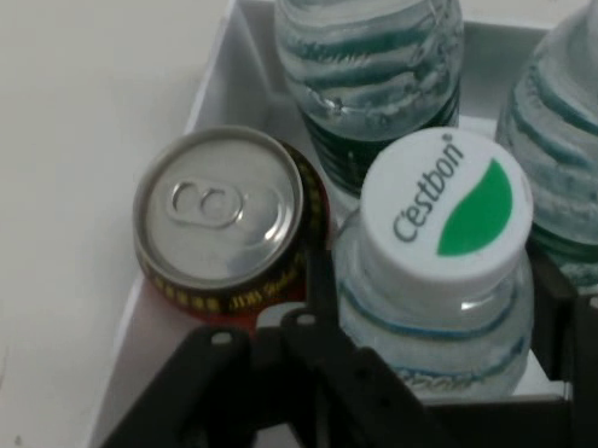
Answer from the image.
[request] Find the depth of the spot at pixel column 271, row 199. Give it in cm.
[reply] Maybe 22.4 cm.
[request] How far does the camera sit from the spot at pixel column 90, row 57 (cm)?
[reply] That's 39.1 cm.
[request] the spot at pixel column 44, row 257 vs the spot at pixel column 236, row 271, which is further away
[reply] The spot at pixel column 44, row 257, it's more distant.
